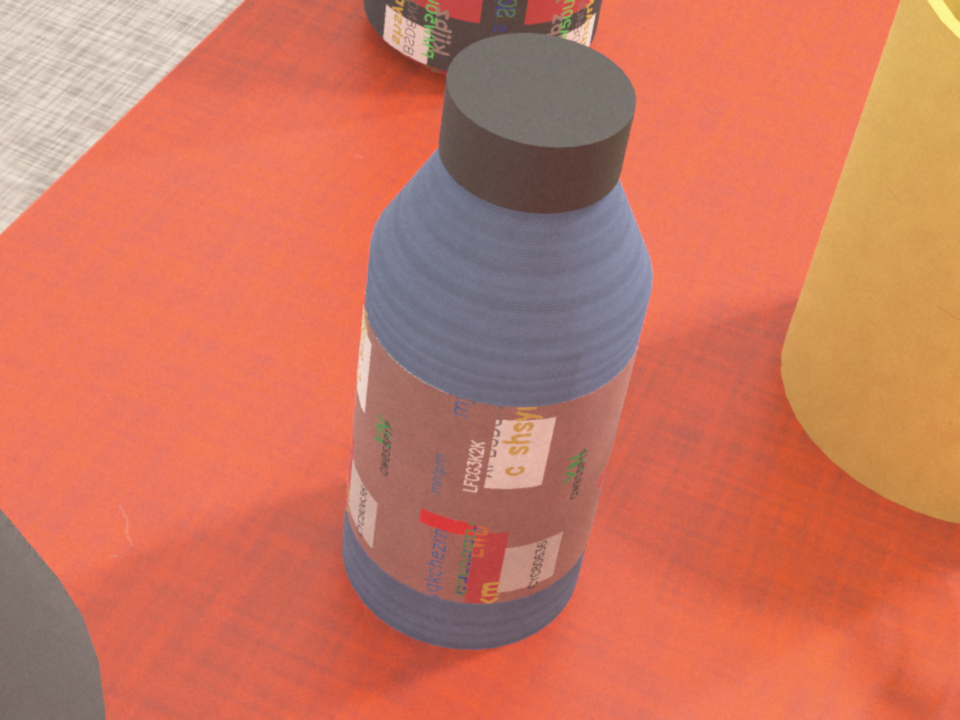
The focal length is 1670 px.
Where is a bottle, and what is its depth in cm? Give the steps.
Position in the image: (496, 348)
Opposite edges: (362, 327), (635, 355)
Size in the image = sqrt((635 - 362)^2 + (355 - 327)^2) = 274 px
Actual size ≈ 4.7 cm
Distance = focal length * actual size / size in the image = 1670 * 4.7 / 274 = 28.6 cm
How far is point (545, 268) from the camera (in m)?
0.265
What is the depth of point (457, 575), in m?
0.309
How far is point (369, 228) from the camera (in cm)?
41.1
